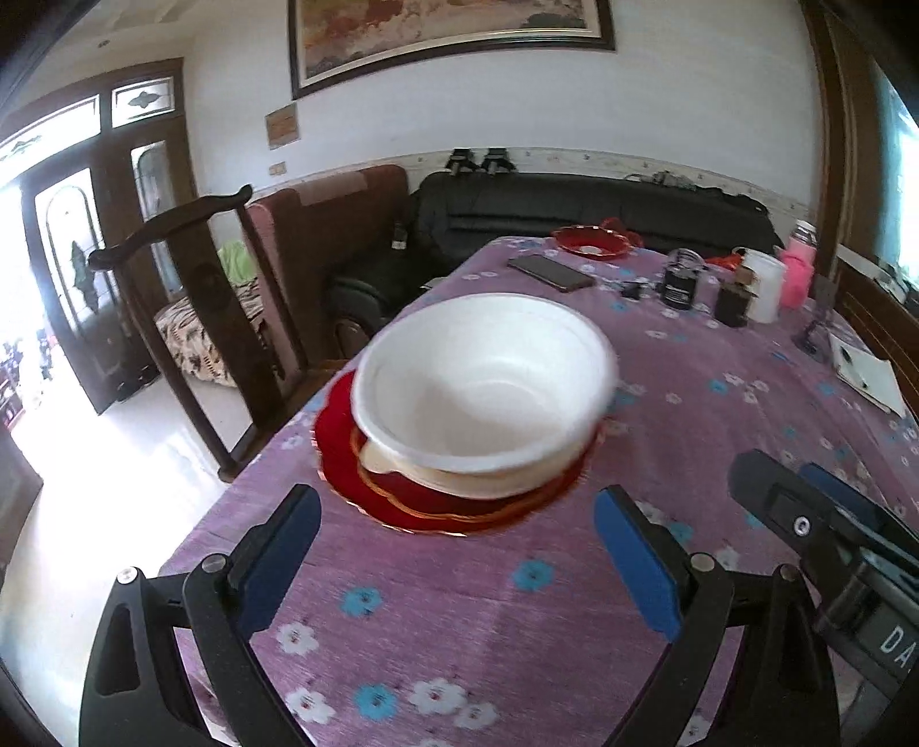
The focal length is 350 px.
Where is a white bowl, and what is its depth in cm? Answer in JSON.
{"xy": [486, 382], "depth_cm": 26.0}
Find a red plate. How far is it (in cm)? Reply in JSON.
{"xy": [390, 499], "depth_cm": 20.9}
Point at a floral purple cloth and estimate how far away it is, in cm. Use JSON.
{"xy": [512, 636], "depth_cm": 15.6}
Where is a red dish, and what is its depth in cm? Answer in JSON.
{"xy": [572, 239], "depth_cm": 69.3}
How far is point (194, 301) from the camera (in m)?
0.542
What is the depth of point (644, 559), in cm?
7.2
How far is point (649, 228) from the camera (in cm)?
128.1
